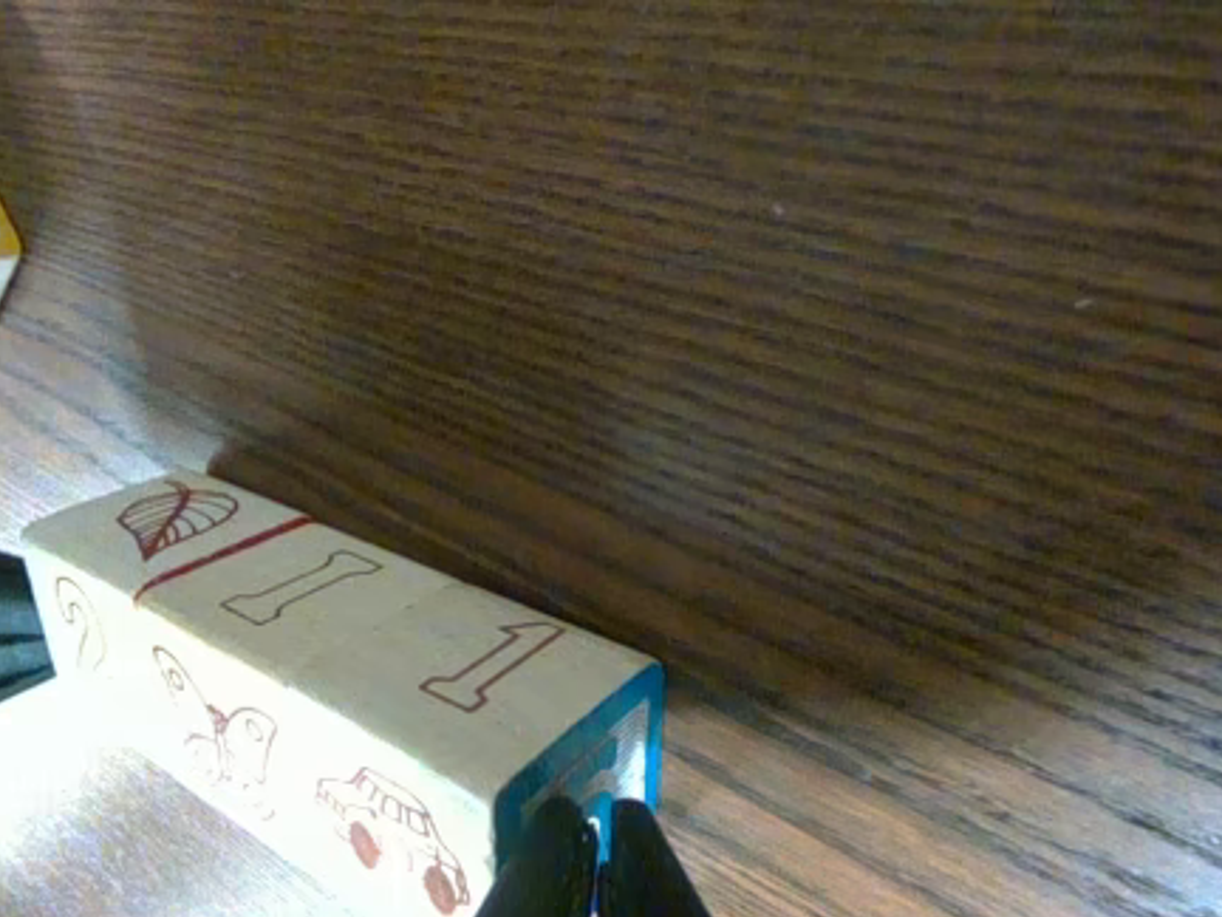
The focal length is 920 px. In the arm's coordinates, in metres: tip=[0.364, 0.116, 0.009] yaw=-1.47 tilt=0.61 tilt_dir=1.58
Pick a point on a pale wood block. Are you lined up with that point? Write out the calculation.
Pale wood block: pixel (363, 703)
Going straight down, the gripper lands at: (681, 752)
Error right in the picture ≈ -0.024 m
Error up in the picture ≈ 0.011 m
Picture right, in the arm's axes = (cos(yaw), sin(yaw)) = (cos(-1.47), sin(-1.47)) = (0.101, -0.995)
Picture up, in the arm's axes = (-sin(yaw), cos(yaw)) = (0.995, 0.101)
Move = error right × picture right + error up × picture up = -0.024 × (0.101, -0.995) + 0.011 × (0.995, 0.101) = (0.009, 0.025) m
Goal = tip + move = (0.364, 0.116) + (0.009, 0.025) = (0.373, 0.141) m
Length of the move = √(0.009² + 0.025²) = 0.027 m
Lined up (within 0.02 m)? 0.027 ≥ 0.02, so no
